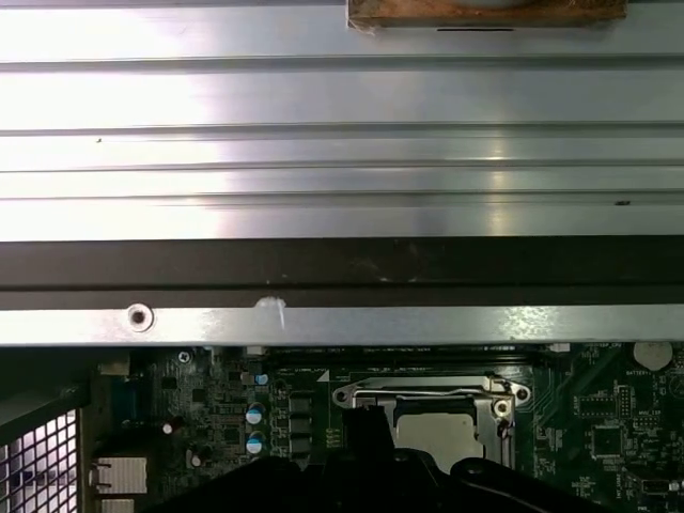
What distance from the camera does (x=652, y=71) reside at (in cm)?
24.6

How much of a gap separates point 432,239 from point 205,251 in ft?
0.126

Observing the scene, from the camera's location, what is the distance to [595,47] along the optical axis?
0.806 ft

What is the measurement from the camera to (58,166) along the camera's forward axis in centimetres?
24.6

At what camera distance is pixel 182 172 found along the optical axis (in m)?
0.249

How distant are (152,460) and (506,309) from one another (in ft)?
0.638

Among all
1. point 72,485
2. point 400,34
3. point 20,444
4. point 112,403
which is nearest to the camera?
point 20,444

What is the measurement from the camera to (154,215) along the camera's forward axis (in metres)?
0.249

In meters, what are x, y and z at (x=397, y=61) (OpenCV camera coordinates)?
(0.033, -0.116, 0.246)

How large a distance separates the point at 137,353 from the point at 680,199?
12.52 inches

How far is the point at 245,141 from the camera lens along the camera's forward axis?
0.813 ft

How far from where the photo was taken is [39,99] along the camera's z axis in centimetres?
24.6

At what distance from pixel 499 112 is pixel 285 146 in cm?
12.6

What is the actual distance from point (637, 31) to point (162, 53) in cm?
27.8

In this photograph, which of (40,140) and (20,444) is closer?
(20,444)

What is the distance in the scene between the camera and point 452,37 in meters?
0.246

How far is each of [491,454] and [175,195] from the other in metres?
0.224

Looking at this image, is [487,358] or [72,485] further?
[487,358]

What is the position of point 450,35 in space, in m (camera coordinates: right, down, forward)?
(0.065, -0.131, 0.246)

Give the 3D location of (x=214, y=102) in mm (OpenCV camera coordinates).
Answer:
(-73, -93, 246)

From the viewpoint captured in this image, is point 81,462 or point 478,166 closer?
point 81,462

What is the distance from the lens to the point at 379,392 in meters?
0.217

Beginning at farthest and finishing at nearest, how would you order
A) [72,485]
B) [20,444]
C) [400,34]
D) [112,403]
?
[400,34] → [112,403] → [72,485] → [20,444]
